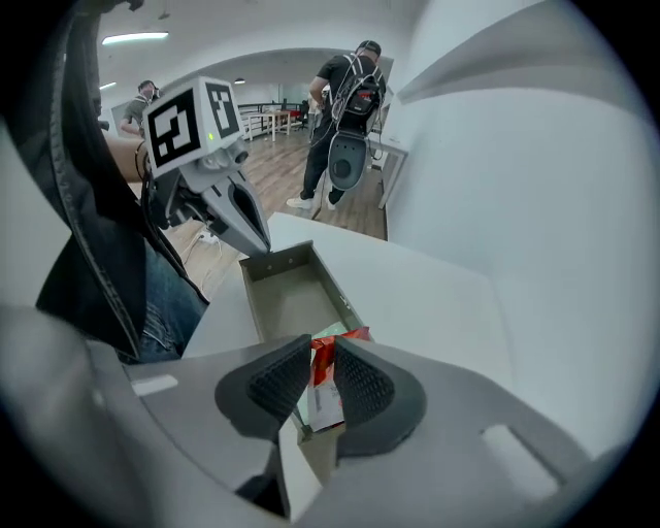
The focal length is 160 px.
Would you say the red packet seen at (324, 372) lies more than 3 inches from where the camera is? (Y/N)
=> Y.
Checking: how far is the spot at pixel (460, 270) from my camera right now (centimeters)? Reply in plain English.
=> Along the camera's viewing axis, the spot at pixel (460, 270) is 32.1 centimeters out.
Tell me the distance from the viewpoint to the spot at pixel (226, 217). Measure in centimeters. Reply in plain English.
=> Measured from the camera, the spot at pixel (226, 217) is 13.4 centimeters away.
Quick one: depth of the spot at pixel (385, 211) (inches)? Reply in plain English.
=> Relative to the camera, the spot at pixel (385, 211) sits at a depth of 71.9 inches.
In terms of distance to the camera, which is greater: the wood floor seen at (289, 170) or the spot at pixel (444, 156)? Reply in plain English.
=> In this photo, of the wood floor seen at (289, 170) and the spot at pixel (444, 156), the more distant one is the wood floor seen at (289, 170).
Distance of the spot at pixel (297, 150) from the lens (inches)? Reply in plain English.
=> From where the picture was taken, the spot at pixel (297, 150) is about 121.2 inches away.
